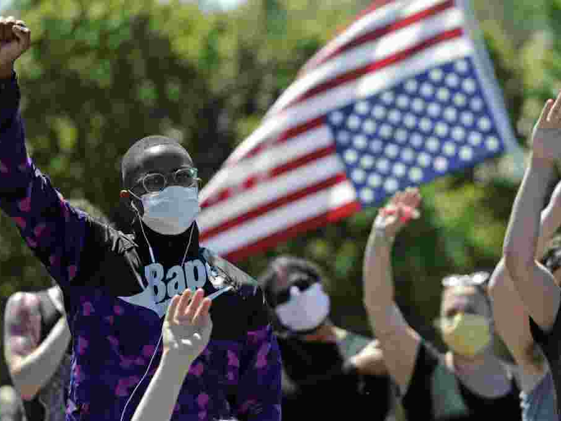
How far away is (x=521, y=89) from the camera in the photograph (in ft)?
167

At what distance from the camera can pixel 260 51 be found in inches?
1738

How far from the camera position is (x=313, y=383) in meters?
10.8

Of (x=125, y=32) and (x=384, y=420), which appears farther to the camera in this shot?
(x=125, y=32)

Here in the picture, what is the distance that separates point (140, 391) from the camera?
6710mm

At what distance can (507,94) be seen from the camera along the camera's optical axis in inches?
1995

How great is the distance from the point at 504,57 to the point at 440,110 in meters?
37.2

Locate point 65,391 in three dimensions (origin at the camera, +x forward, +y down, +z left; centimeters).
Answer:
(916, 67, 80)

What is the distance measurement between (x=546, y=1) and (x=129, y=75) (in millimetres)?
6683

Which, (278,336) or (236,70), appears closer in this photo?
(278,336)

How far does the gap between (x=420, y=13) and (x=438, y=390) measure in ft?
17.7

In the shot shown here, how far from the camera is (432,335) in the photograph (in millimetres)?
24065

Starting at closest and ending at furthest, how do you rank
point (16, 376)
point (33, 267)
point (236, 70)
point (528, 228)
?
1. point (528, 228)
2. point (16, 376)
3. point (33, 267)
4. point (236, 70)

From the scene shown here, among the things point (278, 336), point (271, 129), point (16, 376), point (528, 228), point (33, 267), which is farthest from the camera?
point (33, 267)

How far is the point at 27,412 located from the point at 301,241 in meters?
31.6

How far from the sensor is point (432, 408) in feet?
32.5

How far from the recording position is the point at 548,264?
8.89 m

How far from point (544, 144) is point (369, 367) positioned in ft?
12.0

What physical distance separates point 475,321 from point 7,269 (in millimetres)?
27582

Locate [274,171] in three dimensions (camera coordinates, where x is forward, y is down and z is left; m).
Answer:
(14.77, -0.23, 0.03)

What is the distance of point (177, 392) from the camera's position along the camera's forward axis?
615cm

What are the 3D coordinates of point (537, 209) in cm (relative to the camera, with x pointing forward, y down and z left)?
(705, 0, -73)

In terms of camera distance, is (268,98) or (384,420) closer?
(384,420)
